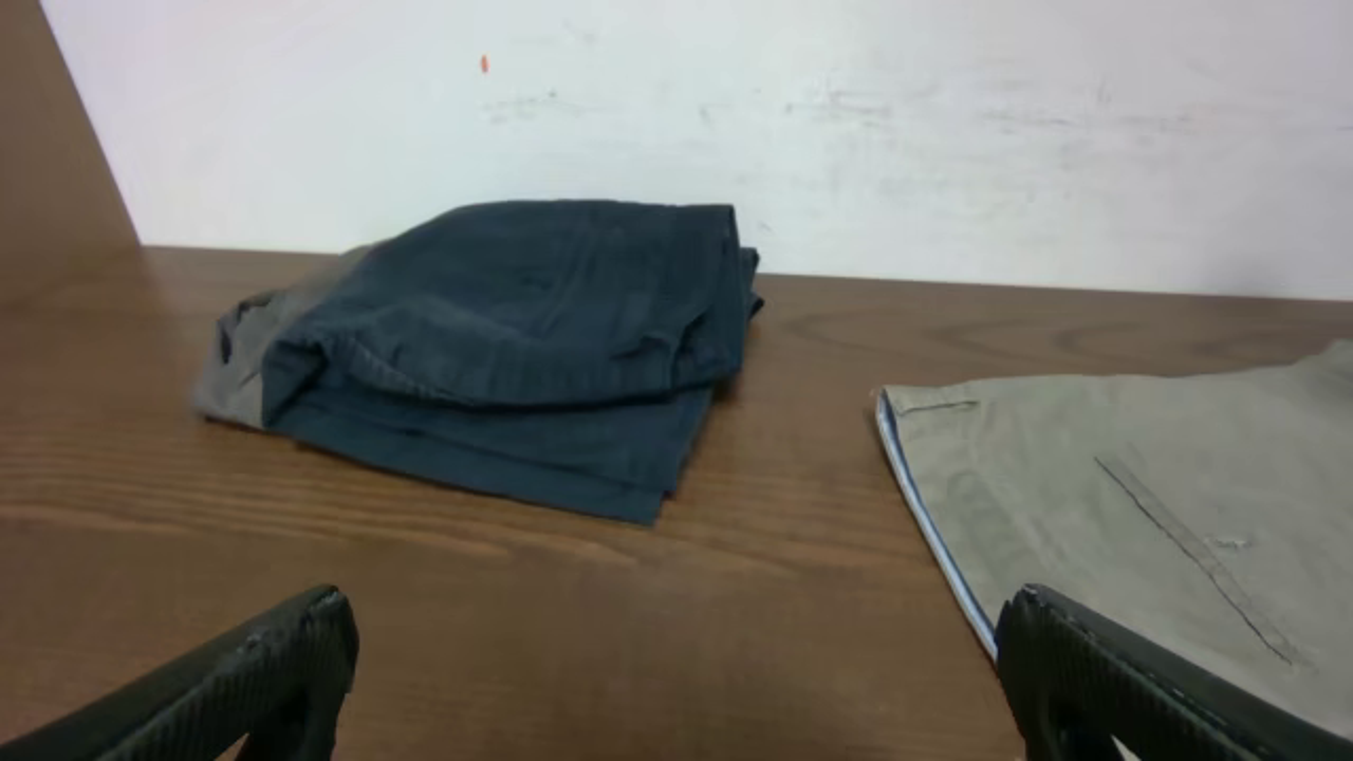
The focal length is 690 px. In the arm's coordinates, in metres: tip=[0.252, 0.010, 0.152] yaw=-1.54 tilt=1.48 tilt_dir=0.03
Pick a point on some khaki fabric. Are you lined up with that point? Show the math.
Khaki fabric: at (1148, 493)
Going straight down, the gripper lands: below the picture
Offset right in the picture: about 0.259 m
Offset up in the picture: about 0.219 m
Picture right, in the arm's axes = (cos(yaw), sin(yaw)) = (cos(-1.54), sin(-1.54)) = (0.031, -1.000)
Picture up, in the arm's axes = (-sin(yaw), cos(yaw)) = (1.000, 0.031)
Move = offset right * picture right + offset up * picture up = 0.259 * (0.031, -1.000) + 0.219 * (1.000, 0.031) = (0.227, -0.252) m
New position = tip + move = (0.252, 0.010) + (0.227, -0.252) = (0.479, -0.242) m
Length of the move = sqrt(0.227^2 + (-0.252)^2) = 0.339 m
Lined up (within 0.02 m)? 0.339 >= 0.02, so no
